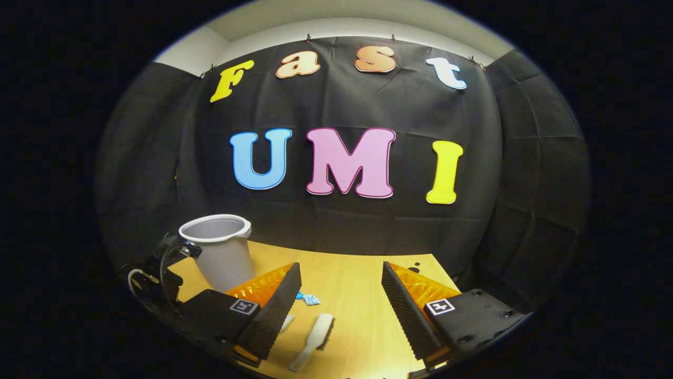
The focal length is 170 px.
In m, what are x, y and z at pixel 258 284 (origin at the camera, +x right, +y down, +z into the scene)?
(-0.055, 0.073, 0.093)

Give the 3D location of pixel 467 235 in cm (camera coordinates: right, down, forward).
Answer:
(65.1, 23.8, 63.7)

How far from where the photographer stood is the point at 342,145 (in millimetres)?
620

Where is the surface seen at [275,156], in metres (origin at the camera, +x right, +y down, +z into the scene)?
(-0.258, -0.176, 0.655)

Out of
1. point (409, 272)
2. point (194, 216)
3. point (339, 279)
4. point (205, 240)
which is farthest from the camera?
point (194, 216)

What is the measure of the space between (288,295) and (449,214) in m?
0.758

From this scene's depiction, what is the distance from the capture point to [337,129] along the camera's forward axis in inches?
24.27

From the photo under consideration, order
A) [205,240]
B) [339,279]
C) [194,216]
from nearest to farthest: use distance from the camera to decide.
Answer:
[205,240] → [339,279] → [194,216]

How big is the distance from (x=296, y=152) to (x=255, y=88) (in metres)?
0.480

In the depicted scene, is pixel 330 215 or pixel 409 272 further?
pixel 330 215

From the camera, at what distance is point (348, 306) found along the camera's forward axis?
377 mm

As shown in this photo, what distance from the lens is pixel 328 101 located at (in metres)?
0.601

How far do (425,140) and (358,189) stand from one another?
1.186 feet

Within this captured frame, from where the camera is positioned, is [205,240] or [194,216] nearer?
[205,240]

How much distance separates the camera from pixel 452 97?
0.549 meters

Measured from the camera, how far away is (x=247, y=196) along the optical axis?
695mm

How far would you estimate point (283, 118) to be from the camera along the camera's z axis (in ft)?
2.068

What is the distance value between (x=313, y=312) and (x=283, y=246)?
42.6 cm

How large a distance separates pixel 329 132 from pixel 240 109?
1.648 feet

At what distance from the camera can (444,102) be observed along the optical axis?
559mm

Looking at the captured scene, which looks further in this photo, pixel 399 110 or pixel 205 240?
pixel 399 110

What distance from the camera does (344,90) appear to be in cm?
58.8

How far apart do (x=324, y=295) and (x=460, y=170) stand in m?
0.770
